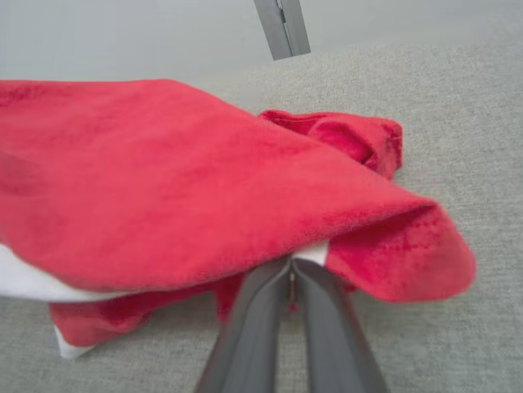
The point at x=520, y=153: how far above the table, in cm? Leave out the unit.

0

